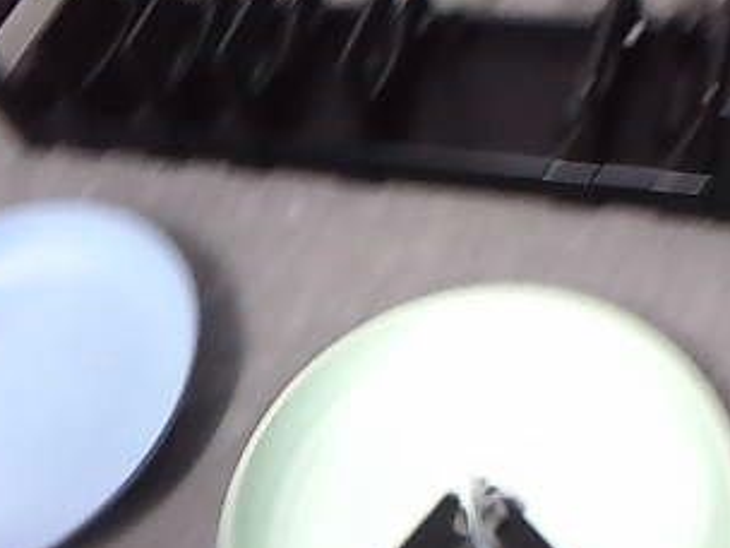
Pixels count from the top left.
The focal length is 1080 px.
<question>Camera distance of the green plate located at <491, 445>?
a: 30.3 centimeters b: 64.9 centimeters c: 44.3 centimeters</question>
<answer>c</answer>
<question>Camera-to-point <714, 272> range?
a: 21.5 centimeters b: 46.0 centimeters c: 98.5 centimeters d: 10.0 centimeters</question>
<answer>b</answer>
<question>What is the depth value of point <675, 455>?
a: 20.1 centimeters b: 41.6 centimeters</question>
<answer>b</answer>
